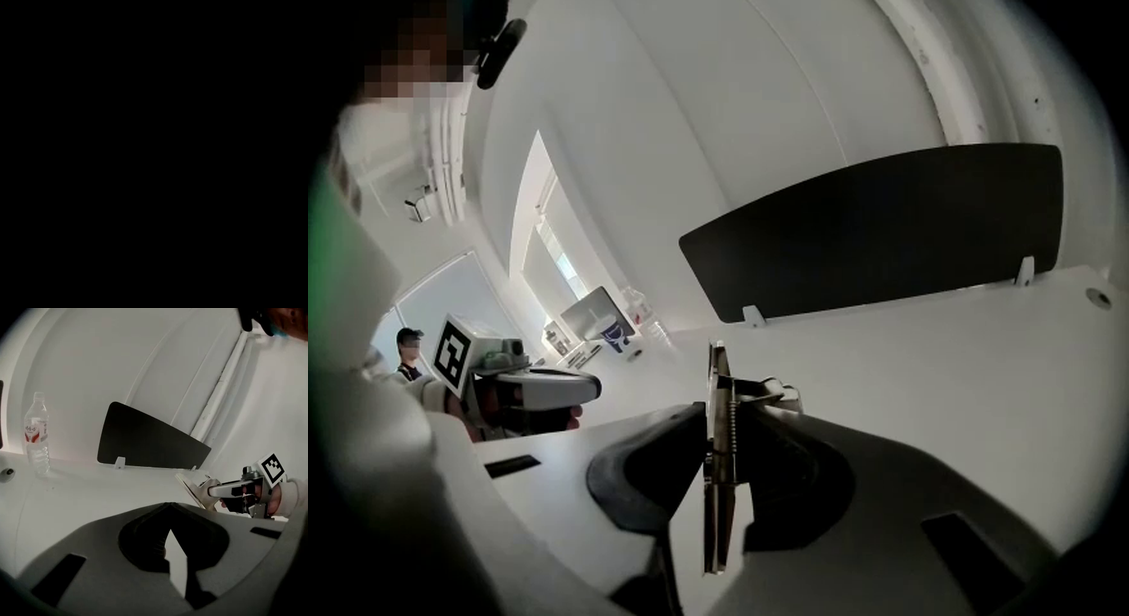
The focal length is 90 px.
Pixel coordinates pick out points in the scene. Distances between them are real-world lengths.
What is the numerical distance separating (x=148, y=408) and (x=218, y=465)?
0.967 metres

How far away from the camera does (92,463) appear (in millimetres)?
390

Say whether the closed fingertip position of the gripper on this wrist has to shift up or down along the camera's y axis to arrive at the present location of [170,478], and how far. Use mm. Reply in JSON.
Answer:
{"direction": "down", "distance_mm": 52}

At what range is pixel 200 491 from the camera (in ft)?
0.636

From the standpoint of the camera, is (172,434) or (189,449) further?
(189,449)

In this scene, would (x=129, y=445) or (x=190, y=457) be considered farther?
(x=190, y=457)

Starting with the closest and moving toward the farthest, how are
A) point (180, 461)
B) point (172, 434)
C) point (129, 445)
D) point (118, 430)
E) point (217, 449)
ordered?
point (118, 430) → point (129, 445) → point (172, 434) → point (180, 461) → point (217, 449)

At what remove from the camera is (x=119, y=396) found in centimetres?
33.3

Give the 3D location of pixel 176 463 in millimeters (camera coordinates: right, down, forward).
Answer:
(157, 7, 618)

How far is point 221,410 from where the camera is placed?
0.607 metres

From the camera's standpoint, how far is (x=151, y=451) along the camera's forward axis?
1.550ft

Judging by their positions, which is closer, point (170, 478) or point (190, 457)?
point (170, 478)

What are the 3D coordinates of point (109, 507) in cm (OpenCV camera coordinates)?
(-14.1, 14.1, 25.7)

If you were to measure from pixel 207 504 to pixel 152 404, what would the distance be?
0.483 metres

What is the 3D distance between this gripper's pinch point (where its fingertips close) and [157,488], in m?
0.323

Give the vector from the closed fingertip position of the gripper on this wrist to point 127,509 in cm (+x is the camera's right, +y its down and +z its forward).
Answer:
(-11.4, 10.3, 17.2)

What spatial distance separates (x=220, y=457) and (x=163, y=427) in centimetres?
86.3

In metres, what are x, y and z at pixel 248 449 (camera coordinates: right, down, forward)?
(0.980, -0.135, 0.648)

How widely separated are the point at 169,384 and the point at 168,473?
1.726 feet

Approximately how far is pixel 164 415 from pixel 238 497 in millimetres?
509

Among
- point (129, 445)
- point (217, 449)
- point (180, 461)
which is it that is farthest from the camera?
point (217, 449)

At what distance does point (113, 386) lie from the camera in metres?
0.298

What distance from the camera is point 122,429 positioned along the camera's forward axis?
34.4cm

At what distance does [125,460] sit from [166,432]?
246mm

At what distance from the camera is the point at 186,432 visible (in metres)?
0.654

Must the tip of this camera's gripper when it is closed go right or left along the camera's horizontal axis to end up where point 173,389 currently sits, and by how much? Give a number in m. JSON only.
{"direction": "right", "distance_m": 0.070}

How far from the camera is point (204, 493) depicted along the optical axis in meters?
0.191
